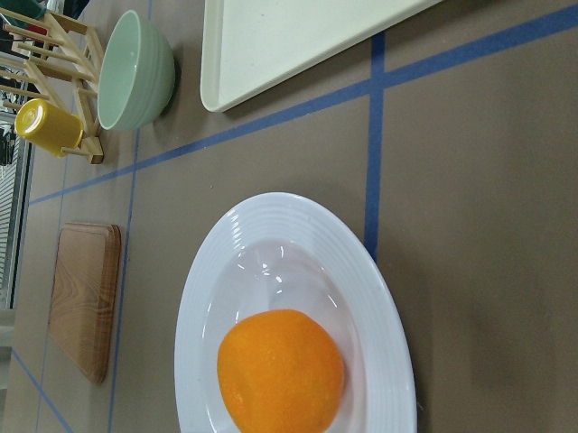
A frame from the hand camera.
How far is point 405,207 from where the picture was taken, in cm? Just the number.
23.0

So how much further back is point 130,133 than point 350,210, then, in cm? Just the number.
32.3

What's the depth to point 396,78, in cm? Just the number.
24.4

Say the depth of point 530,196. I need it in cm. Just the number.
18.2

Distance, point 286,226 to point 350,210, in cm? Just the number.
4.1

Camera-to-point 286,226 range, in cm? Just the number.
25.5

What depth does the camera see point 480,130 at, in cm? Just the number.
20.2

